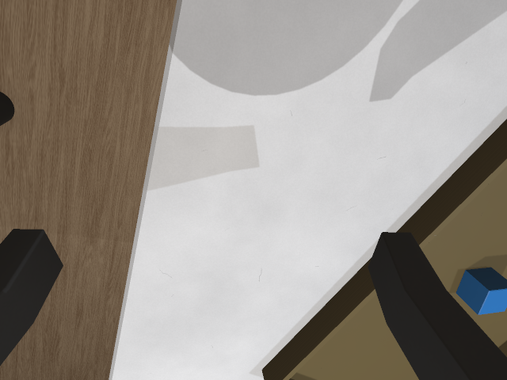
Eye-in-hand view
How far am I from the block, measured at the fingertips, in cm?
About 19.5 cm
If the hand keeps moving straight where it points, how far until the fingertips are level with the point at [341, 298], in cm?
About 4.5 cm
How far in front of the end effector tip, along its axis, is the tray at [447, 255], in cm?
About 6.6 cm
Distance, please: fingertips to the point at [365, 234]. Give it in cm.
About 12.0 cm
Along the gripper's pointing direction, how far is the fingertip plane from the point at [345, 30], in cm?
About 8.4 cm
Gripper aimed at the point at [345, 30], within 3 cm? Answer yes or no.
No
